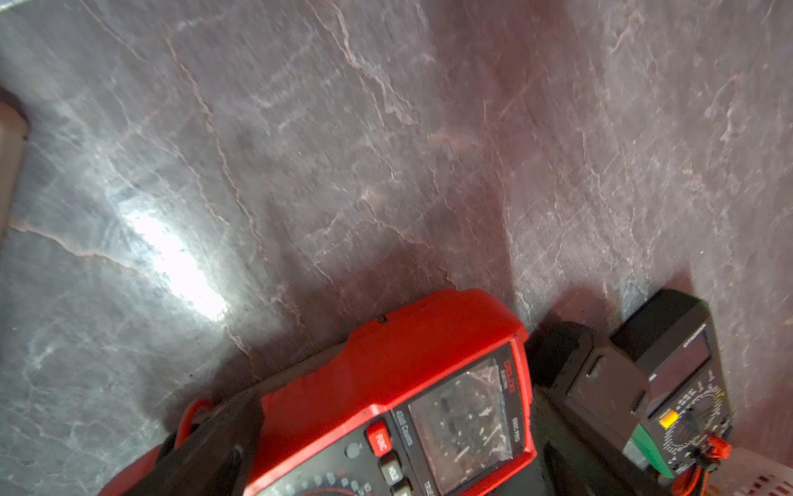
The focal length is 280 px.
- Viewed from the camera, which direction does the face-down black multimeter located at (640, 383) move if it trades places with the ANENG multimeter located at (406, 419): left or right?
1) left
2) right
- 1
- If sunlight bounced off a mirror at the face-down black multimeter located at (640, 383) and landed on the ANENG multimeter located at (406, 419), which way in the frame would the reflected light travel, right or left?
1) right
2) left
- 2
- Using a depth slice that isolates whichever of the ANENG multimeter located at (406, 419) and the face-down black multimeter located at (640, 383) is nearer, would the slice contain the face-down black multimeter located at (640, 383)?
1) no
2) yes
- 1
